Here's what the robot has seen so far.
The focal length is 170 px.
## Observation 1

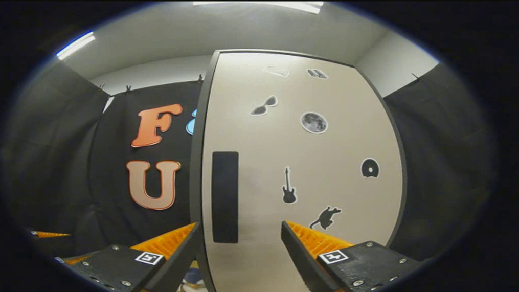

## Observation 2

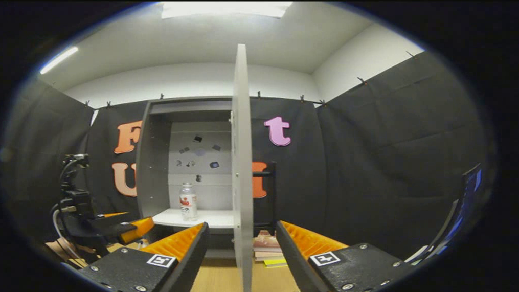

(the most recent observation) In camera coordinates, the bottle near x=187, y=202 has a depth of 27.0cm.
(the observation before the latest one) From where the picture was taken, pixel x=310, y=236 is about 10.8cm away.
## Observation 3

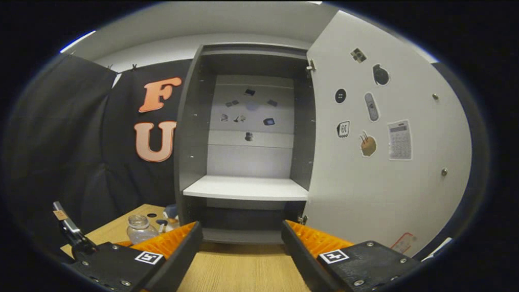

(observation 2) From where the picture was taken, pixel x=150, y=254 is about 5.2cm away.
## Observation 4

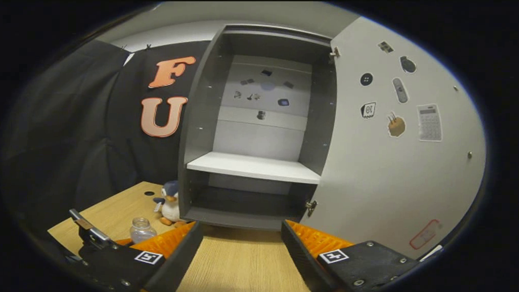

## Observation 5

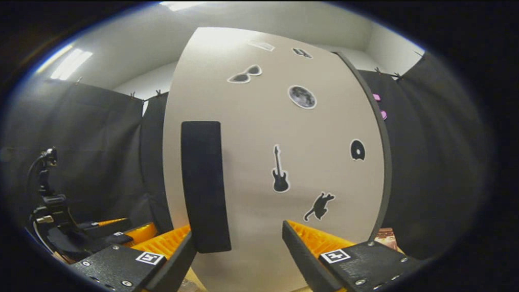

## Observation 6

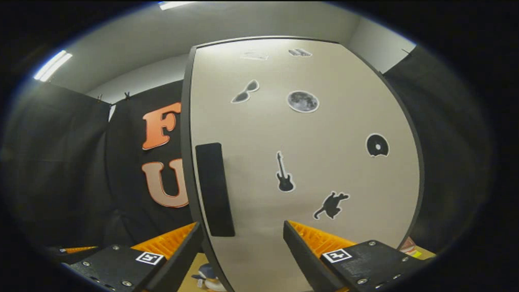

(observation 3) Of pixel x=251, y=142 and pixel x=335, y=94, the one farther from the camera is pixel x=251, y=142.
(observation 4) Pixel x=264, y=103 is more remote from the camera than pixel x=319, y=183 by 31.4cm.
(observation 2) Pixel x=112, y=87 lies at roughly 85.0cm from the camera.
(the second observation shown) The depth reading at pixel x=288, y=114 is 59.7cm.
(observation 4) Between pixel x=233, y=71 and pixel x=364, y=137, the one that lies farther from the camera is pixel x=233, y=71.
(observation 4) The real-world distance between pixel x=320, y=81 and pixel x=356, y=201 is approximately 54.6cm.
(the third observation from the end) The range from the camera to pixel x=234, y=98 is 75.1cm.
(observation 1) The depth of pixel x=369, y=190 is 22.0cm.
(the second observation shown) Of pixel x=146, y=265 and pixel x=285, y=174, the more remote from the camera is pixel x=285, y=174.
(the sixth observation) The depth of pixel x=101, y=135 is 45.4cm.
